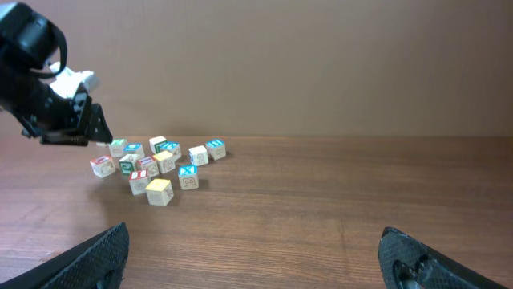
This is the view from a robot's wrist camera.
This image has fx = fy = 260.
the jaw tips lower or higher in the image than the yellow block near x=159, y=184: lower
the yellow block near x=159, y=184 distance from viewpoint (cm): 41
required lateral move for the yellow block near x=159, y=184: left
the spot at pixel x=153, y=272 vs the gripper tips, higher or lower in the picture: lower
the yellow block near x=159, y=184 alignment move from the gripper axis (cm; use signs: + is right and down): [-15, 16]
